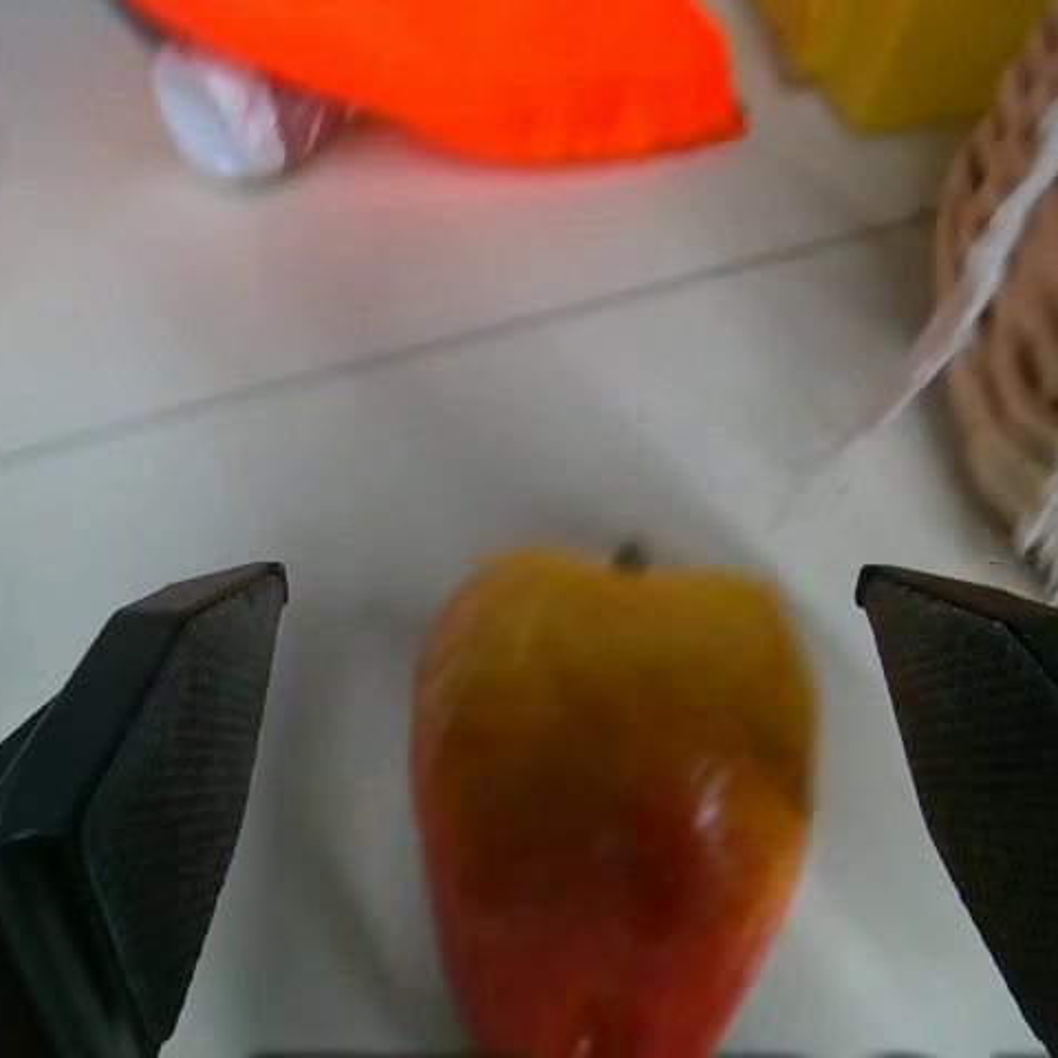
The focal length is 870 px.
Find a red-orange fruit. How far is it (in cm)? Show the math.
Location: (611, 792)
Opposite edges: (414, 800), (812, 813)
Apparent span = sqrt((812 - 414)^2 + (813 - 800)^2) = 398 px
Real span ≈ 4.8 cm
Depth = focal length * real span / apparent span = 870 * 4.8 / 398 = 10.5 cm
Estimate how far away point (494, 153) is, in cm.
21.1
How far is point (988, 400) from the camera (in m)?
0.15
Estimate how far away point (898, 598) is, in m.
0.10
